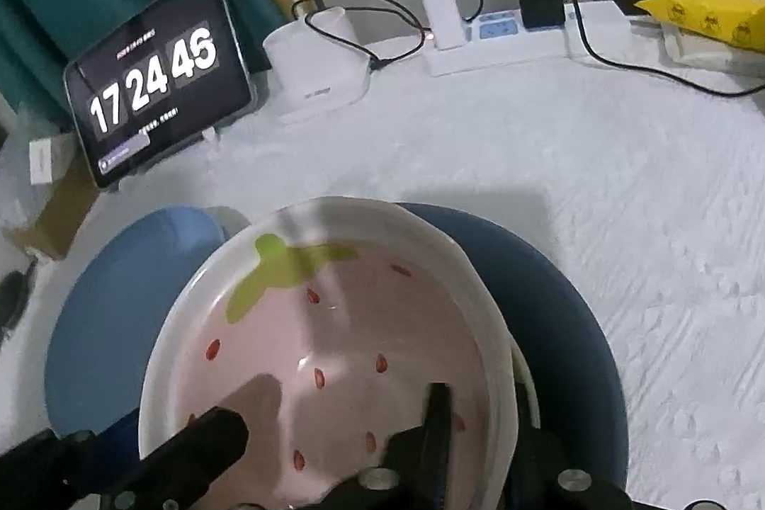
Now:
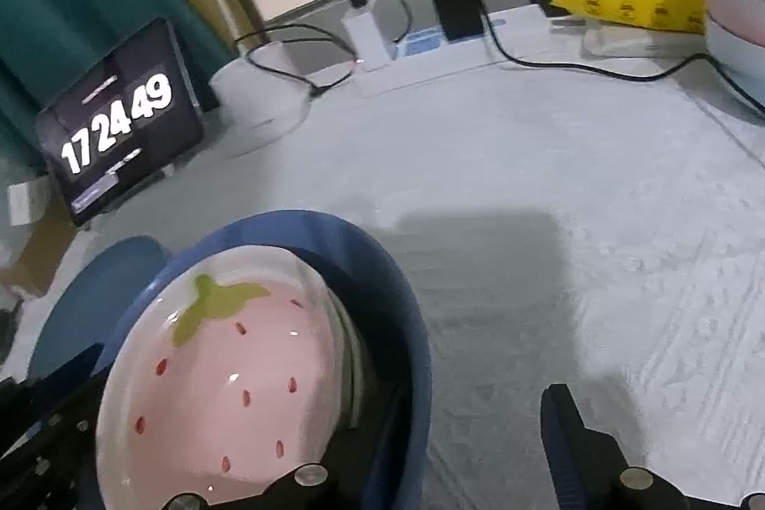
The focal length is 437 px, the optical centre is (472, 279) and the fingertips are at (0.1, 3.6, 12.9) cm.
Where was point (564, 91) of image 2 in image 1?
[645, 95]
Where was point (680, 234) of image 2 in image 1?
out of view
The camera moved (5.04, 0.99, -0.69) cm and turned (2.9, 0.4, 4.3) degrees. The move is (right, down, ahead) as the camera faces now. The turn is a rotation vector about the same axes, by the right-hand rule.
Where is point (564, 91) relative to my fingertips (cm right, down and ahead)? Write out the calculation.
In image 1: (645, 95)
Lens distortion: too large to triangulate
Depth ≈ 30.5 cm
Right of the camera ≈ 7.0 cm
Down from the camera ≈ -14.3 cm
Offset = (right, down, depth) − fingertips = (7.0, -14.3, 30.5) − (0.1, 3.6, 12.9) = (6.9, -17.9, 17.6) cm
Would the fingertips close on that exact spot? no
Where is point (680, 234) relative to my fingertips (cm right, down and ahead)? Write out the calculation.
In image 1: out of view, so can't triangulate
Depth ≈ 20.4 cm
Right of the camera ≈ 10.6 cm
Down from the camera ≈ -2.3 cm
Offset = (right, down, depth) − fingertips = (10.6, -2.3, 20.4) − (0.1, 3.6, 12.9) = (10.5, -5.9, 7.5) cm
Would the fingertips close on that exact spot? no
